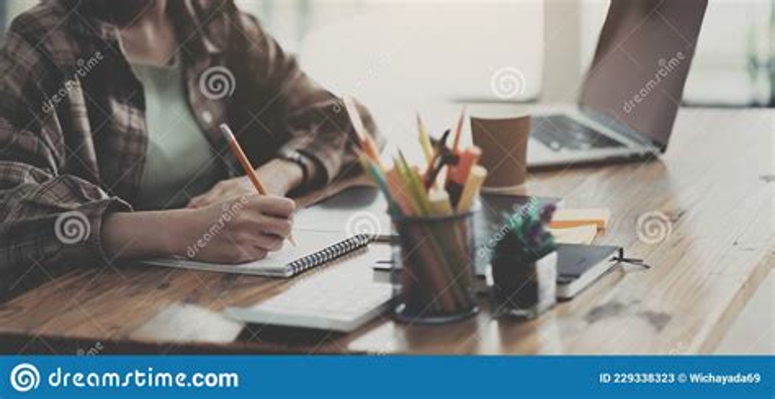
The spiral notebook at <283, 257> has a depth from the camera of 1.65 meters.
The maximum extent of the spiral notebook at <283, 257> is roughly 0.23 meters.
Between the laptop keyboard and the orange pencil at <246, 164>, the object deeper in the scene is the laptop keyboard.
